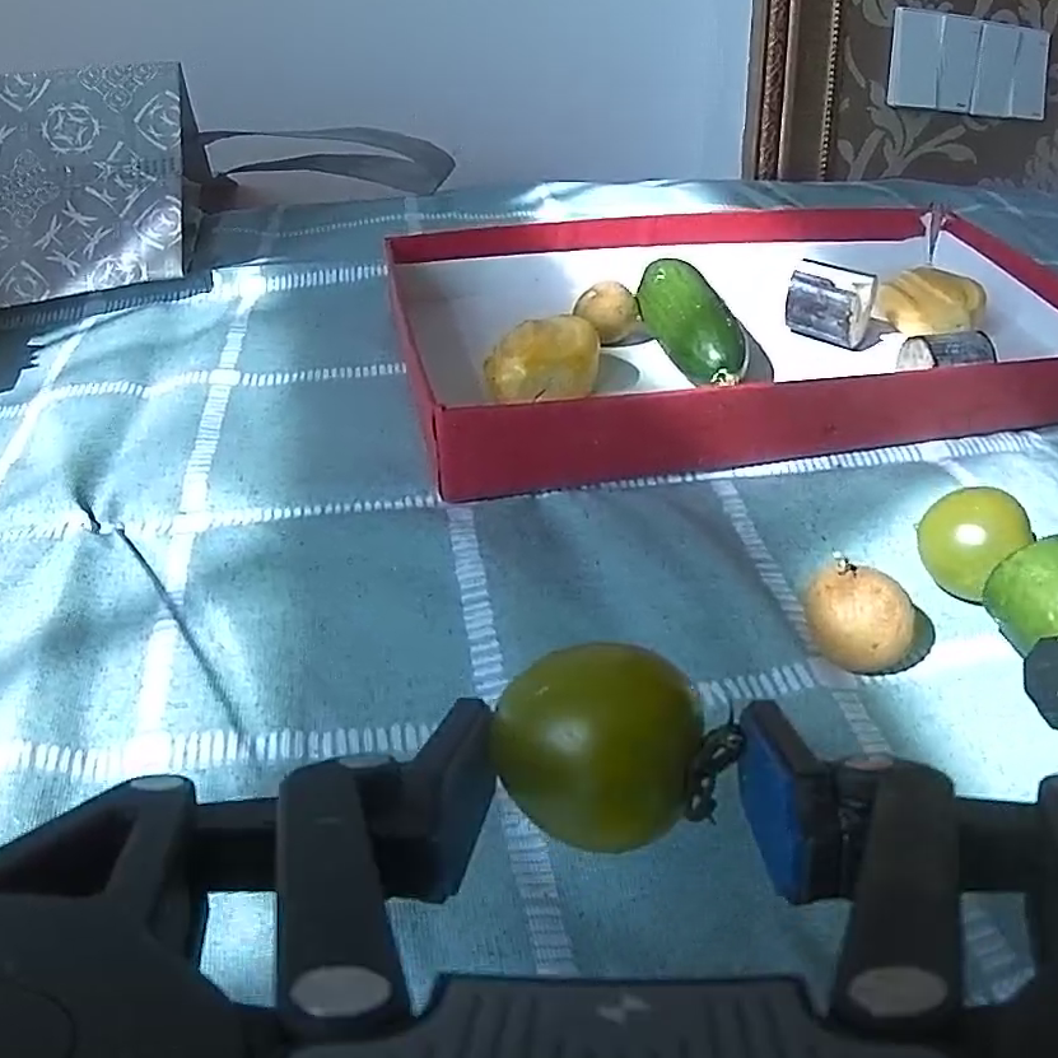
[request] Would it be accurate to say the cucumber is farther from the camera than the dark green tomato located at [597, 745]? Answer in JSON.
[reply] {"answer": "yes"}
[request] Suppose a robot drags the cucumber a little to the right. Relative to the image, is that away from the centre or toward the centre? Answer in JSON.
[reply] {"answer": "away from the centre"}
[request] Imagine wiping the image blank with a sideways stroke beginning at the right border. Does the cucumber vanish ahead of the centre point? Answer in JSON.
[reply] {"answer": "yes"}
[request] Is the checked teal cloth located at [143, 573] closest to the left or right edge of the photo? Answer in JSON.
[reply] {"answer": "left"}
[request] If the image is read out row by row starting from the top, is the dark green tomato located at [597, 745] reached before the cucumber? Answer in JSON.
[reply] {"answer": "no"}
